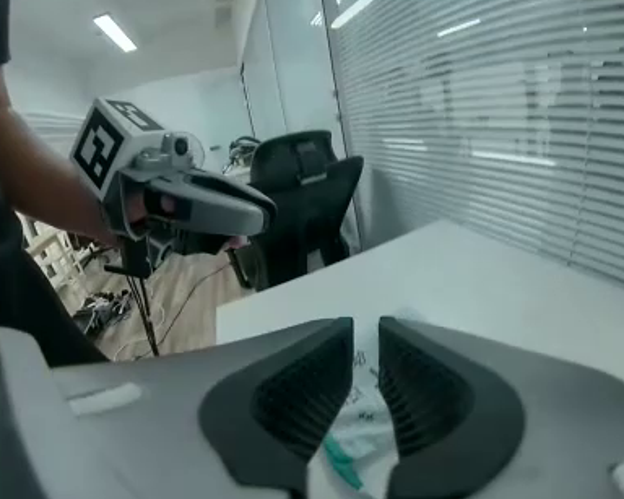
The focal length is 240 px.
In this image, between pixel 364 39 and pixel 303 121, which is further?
pixel 303 121

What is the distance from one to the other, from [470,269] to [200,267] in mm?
2506

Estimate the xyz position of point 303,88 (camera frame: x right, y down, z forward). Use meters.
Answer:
(-0.091, -0.950, 1.291)

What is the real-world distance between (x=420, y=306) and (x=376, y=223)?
72.0 centimetres

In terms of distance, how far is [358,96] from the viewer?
2.695 feet

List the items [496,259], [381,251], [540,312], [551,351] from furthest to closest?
[381,251], [496,259], [540,312], [551,351]

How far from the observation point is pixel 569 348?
22.2cm

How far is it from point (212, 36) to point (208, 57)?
0.386 metres

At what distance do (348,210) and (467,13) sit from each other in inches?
40.23

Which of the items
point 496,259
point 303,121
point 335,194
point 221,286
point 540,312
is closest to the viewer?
point 540,312

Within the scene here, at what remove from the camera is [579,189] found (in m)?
0.269

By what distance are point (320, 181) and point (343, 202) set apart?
7.79 inches

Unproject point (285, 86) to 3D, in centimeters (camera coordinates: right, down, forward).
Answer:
(-25.2, -120.4, 162.7)

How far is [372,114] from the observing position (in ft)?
2.566

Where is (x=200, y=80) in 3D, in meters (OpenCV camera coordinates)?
(-2.162, -2.887, 3.742)

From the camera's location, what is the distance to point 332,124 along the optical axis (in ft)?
3.532

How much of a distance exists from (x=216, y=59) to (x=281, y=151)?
449.2 centimetres

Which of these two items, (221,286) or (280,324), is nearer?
(280,324)

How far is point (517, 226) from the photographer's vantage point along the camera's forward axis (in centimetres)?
43.0

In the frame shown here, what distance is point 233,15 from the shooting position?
2882 millimetres

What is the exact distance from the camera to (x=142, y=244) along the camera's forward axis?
0.232m

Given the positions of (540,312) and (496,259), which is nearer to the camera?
(540,312)

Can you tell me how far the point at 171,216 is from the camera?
0.209 m
